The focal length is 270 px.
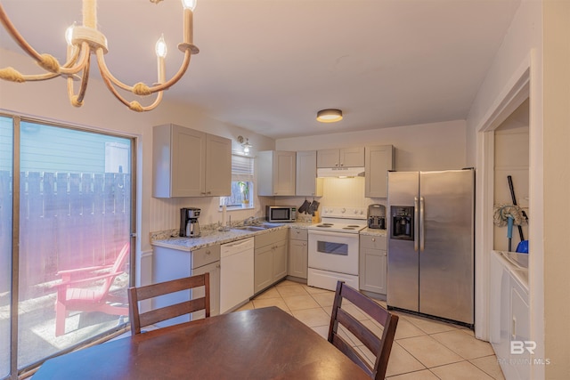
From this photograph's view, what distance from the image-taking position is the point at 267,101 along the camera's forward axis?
2945 mm

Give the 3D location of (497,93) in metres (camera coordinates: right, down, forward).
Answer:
(1.51, -0.68, 1.89)

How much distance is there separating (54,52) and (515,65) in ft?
9.82

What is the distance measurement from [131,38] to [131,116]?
109 centimetres

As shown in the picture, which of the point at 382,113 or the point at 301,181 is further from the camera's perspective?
the point at 301,181

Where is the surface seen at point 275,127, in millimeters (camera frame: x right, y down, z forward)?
(-146, -976, 4156)

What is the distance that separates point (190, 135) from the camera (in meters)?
2.92

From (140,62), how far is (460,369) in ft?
11.6

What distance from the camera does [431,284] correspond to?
9.78ft

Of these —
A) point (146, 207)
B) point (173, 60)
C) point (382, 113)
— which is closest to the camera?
point (173, 60)

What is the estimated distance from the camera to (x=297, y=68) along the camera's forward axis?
215cm

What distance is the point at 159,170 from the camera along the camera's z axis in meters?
2.81

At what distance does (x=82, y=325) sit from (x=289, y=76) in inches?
116

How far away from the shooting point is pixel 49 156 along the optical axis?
7.18ft

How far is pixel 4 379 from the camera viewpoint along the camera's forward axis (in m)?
1.93

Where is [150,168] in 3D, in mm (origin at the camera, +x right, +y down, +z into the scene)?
(-1448, -229, 2848)

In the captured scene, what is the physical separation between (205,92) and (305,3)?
5.21 feet

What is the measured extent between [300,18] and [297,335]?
1.71 meters

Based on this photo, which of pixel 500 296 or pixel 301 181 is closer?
pixel 500 296

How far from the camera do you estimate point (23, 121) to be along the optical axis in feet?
6.63

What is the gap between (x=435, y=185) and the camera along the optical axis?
2.98 meters

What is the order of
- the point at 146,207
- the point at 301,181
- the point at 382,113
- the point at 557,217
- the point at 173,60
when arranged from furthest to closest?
the point at 301,181
the point at 382,113
the point at 146,207
the point at 173,60
the point at 557,217
